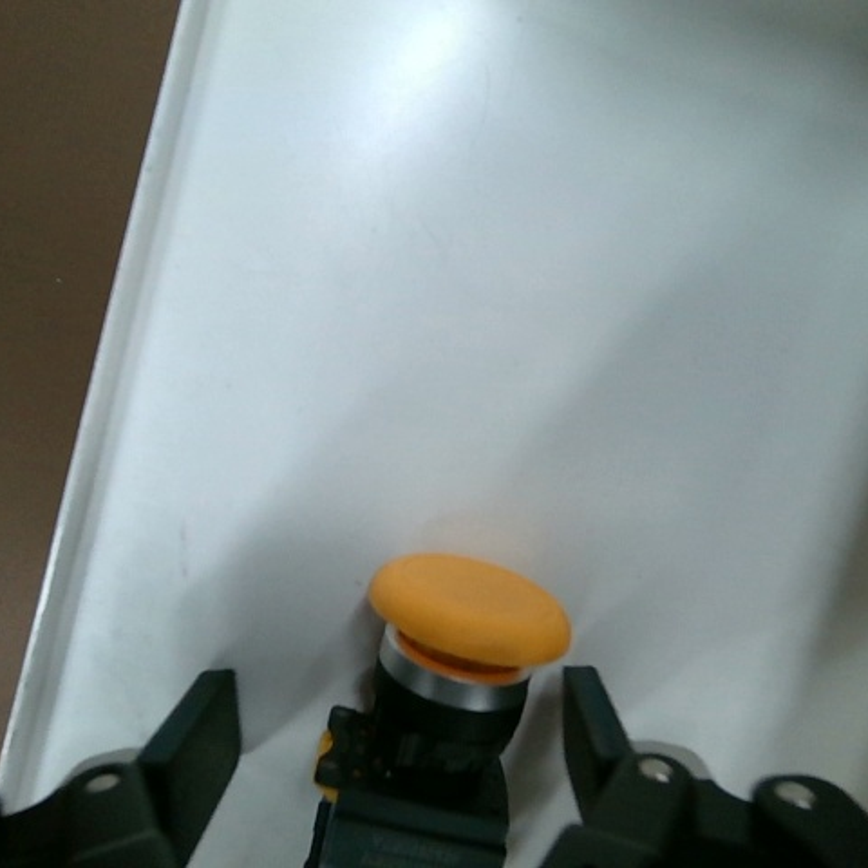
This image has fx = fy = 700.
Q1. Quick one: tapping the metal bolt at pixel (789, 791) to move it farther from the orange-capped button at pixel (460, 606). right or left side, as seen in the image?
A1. Left

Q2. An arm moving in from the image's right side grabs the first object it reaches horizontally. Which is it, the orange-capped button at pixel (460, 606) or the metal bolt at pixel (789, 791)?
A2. The metal bolt

